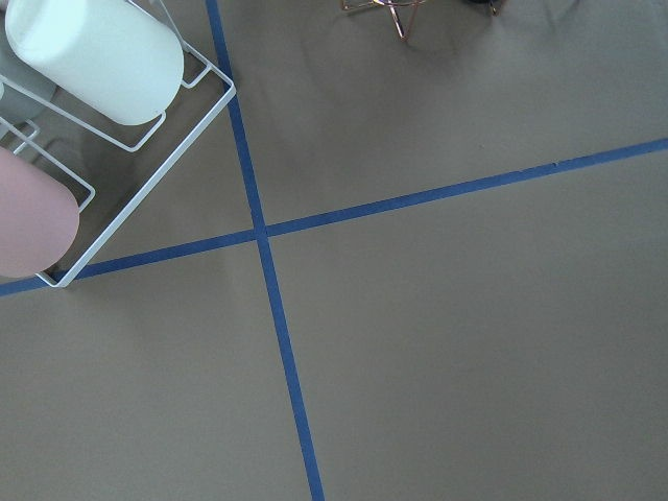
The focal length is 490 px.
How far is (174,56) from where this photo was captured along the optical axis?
32.0 centimetres

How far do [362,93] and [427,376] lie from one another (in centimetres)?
25.0

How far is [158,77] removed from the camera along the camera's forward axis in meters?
0.311

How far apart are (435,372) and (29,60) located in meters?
0.357

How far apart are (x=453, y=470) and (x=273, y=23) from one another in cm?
41.3

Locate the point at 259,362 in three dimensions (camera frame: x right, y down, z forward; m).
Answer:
(-0.062, 0.091, 0.404)

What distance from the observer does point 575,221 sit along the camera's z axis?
42.3 centimetres

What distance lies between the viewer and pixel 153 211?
412 millimetres

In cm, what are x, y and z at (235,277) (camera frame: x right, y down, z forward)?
(-8.4, 2.0, 41.0)

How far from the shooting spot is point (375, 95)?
1.402 ft

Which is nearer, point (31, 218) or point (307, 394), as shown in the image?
point (31, 218)

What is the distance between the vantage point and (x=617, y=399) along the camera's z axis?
1.349 feet

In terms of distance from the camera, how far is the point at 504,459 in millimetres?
404

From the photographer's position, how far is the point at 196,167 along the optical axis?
417mm

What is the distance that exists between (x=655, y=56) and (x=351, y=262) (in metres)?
0.336

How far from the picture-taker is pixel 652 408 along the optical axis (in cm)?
41.1

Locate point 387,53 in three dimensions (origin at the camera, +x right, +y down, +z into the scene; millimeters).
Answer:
(47, -177, 431)

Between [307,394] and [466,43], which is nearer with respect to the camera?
[307,394]

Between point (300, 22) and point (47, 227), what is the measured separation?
26.9cm

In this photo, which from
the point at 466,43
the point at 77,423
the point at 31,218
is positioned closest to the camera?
the point at 31,218

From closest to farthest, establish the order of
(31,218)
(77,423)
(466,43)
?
1. (31,218)
2. (77,423)
3. (466,43)

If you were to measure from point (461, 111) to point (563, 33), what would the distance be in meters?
0.120

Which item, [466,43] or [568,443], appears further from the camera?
[466,43]
